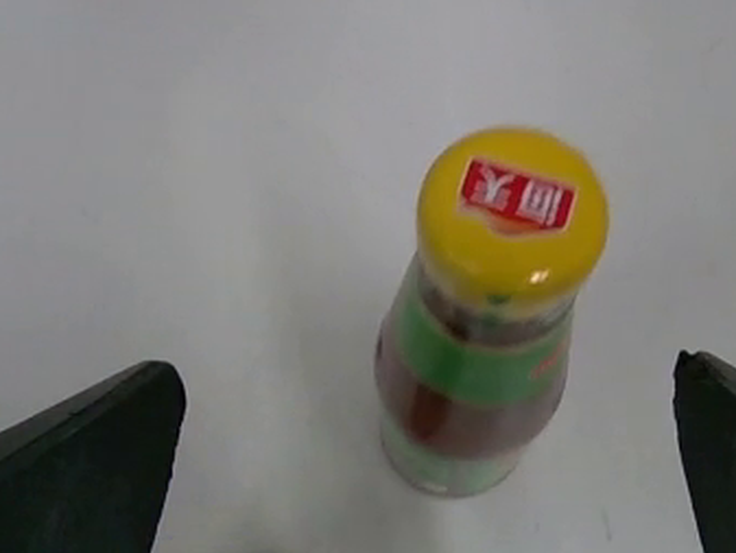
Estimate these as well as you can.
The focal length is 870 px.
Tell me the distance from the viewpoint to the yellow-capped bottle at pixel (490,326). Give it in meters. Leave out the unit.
0.159
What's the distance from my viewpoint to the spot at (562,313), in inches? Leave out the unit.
6.4
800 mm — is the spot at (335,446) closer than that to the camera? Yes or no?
Yes
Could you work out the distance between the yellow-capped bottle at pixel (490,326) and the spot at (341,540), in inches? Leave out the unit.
6.7
